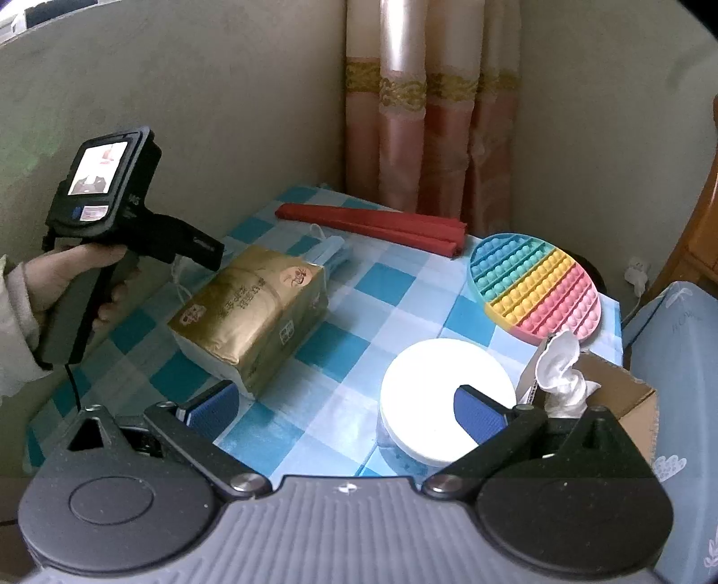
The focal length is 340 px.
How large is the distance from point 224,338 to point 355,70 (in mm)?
505

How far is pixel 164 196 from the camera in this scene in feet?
1.097

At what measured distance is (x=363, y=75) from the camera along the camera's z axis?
0.477 meters

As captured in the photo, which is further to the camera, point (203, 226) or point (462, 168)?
point (462, 168)

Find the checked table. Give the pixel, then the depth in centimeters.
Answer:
[341,324], 34.0 centimeters

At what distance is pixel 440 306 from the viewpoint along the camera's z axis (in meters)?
0.357

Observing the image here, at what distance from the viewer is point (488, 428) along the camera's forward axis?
111mm

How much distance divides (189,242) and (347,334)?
174 mm

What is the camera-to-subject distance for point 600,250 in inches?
34.40

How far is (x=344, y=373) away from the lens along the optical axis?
301mm

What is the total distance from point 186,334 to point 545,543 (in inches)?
10.94

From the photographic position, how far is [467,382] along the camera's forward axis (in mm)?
215

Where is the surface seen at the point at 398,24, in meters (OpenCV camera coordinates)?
(0.066, -0.389, 0.333)

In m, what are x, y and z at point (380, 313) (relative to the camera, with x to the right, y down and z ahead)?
(0.032, 0.005, 0.351)

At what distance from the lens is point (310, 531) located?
4.7 cm

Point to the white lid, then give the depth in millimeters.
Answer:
[438,395], 210 millimeters

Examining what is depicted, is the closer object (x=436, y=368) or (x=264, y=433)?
(x=436, y=368)

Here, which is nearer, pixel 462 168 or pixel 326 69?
pixel 326 69

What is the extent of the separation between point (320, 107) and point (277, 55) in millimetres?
147
